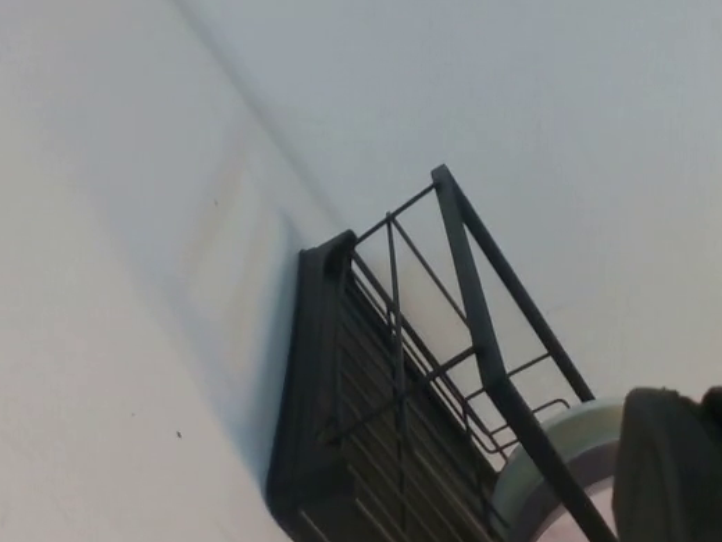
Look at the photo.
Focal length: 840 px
Question: the depth at point (27, 355) in cm? Format: JSON
Answer: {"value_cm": 31.3}

Question: Of point (661, 477) and point (40, 489), which lies nearer to the camera? Format: JSON
Answer: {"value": "point (661, 477)"}

Question: What's the z-distance of point (703, 421) from the camera in cm? Format: JSON
Answer: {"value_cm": 10.5}

Question: If you measured from the camera, would point (315, 419) or point (676, 419) be closer? Format: JSON
Answer: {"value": "point (676, 419)"}

Question: How far off is point (338, 482) from whoever took this picture in cm? Format: JSON
Answer: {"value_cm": 39.1}

